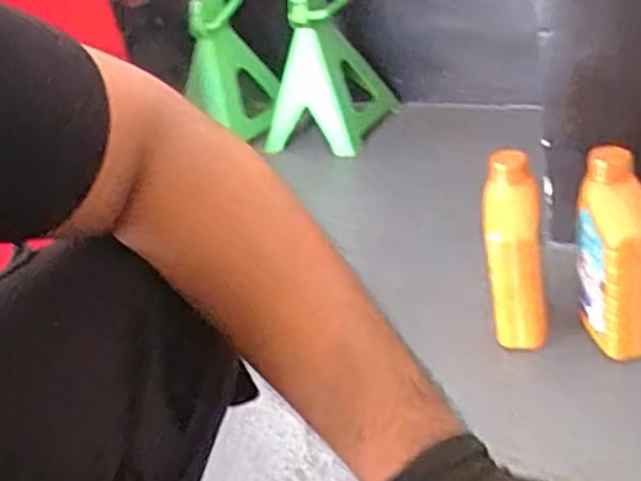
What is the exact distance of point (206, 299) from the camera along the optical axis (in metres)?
0.368

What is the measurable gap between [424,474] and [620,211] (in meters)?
0.569

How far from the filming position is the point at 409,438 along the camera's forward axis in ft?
1.081

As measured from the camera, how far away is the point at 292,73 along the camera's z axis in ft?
5.153

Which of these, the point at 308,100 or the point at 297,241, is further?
the point at 308,100

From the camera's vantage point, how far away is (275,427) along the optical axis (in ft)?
2.807

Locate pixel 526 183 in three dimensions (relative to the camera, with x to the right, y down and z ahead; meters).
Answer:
(0.238, -0.066, 0.841)

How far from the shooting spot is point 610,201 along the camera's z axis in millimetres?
804

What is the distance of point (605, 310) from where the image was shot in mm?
830

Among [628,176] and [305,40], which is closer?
[628,176]

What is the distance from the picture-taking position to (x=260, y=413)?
0.869 m

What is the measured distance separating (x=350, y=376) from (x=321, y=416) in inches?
1.00

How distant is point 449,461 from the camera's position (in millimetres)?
327

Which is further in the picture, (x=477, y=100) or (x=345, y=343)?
(x=477, y=100)

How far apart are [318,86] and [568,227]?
2.276 ft

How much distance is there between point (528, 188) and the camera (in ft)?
2.719

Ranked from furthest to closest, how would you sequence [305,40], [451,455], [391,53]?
1. [391,53]
2. [305,40]
3. [451,455]

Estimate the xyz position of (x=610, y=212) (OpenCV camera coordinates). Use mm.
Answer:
(318, -30, 801)

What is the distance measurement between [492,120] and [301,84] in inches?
16.98

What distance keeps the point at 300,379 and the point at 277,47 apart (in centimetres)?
134.4

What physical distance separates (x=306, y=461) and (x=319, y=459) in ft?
0.051

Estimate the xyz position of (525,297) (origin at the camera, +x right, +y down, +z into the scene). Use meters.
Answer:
(0.243, 0.068, 0.863)

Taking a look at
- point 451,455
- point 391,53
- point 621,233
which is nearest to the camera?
point 451,455
